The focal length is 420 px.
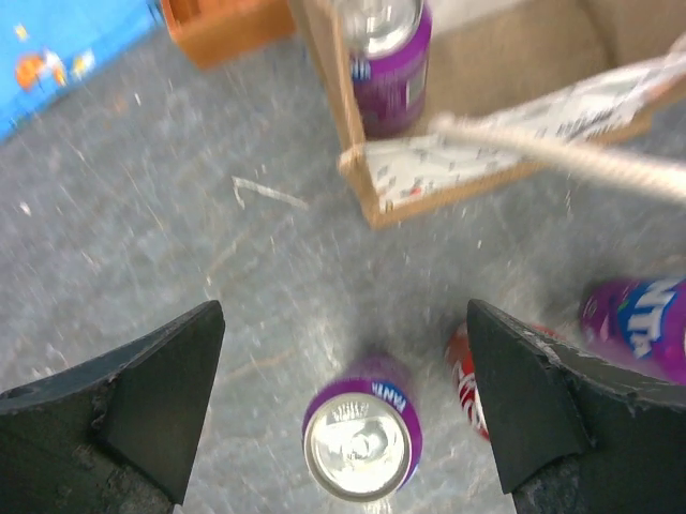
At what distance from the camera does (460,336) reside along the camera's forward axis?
0.908 ft

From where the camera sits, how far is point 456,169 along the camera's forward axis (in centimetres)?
26.6

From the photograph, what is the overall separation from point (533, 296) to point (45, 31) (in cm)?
48.1

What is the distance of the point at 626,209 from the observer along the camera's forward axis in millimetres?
307

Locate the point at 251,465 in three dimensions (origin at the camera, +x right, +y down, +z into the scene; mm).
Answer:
(-77, 165, 327)

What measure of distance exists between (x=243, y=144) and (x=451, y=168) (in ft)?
0.598

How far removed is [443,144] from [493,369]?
0.102 m

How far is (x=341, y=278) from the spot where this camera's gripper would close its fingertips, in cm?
18.2

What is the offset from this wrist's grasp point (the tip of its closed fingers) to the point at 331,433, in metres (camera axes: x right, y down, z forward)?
(-0.006, 0.069, 0.059)

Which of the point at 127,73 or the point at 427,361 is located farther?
the point at 127,73

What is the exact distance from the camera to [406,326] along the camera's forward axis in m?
0.321

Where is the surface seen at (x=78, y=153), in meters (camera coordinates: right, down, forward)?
(-0.244, -0.093, 0.374)

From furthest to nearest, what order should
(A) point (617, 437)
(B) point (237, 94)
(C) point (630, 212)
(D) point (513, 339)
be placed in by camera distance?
1. (B) point (237, 94)
2. (C) point (630, 212)
3. (D) point (513, 339)
4. (A) point (617, 437)

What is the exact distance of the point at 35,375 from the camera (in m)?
0.360

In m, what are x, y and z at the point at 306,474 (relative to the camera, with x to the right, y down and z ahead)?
(-0.034, 0.169, 0.321)

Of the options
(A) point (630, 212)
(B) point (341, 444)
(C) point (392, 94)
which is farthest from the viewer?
(A) point (630, 212)

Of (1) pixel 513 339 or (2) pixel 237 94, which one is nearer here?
(1) pixel 513 339

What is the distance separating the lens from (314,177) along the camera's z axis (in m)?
0.342

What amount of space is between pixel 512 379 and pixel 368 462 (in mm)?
125

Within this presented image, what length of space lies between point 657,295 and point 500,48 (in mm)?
219

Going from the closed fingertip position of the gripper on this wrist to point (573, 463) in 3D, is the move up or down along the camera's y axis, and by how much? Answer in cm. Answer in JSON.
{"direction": "down", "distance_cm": 2.0}

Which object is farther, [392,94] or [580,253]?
[580,253]

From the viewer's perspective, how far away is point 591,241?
30.8cm

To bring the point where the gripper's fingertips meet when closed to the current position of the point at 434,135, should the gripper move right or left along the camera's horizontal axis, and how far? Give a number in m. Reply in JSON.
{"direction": "right", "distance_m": 0.039}

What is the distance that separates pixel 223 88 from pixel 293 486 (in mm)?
333

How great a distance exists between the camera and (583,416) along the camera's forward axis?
7.5 cm

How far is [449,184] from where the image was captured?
0.300m
